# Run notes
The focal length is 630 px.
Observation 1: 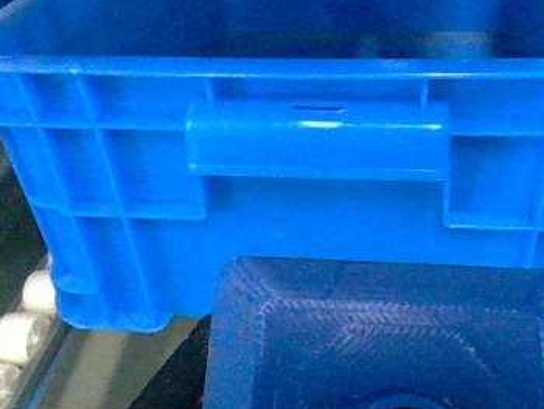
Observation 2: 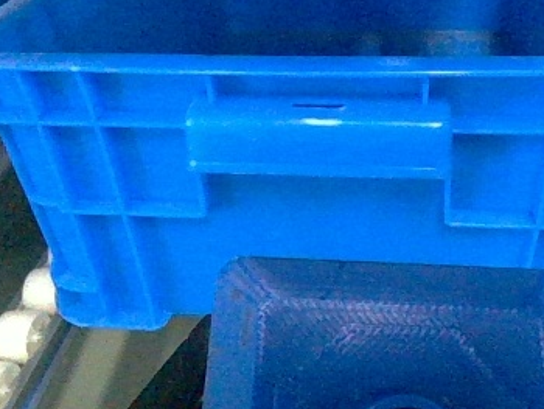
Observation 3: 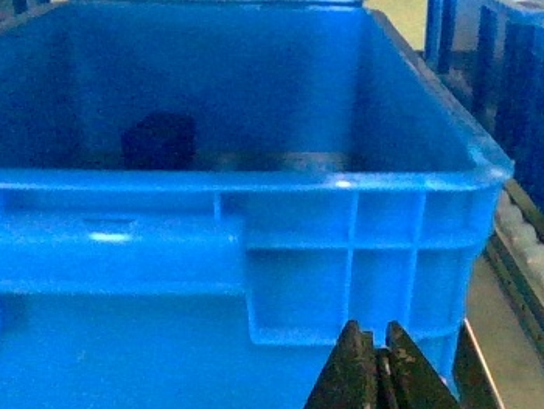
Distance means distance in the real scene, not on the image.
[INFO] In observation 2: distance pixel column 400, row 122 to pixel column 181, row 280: 16 cm
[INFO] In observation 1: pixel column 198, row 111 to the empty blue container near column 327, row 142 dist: 5 cm
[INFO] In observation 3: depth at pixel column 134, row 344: 28 cm
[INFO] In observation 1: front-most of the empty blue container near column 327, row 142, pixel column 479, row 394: pixel column 479, row 394
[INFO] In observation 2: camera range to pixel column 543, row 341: 7 cm
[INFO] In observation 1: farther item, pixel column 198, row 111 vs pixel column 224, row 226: pixel column 224, row 226
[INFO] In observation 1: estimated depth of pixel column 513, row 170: 25 cm
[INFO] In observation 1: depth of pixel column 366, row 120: 23 cm
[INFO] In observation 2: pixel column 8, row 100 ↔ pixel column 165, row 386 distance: 24 cm
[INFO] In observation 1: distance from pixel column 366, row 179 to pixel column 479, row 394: 20 cm
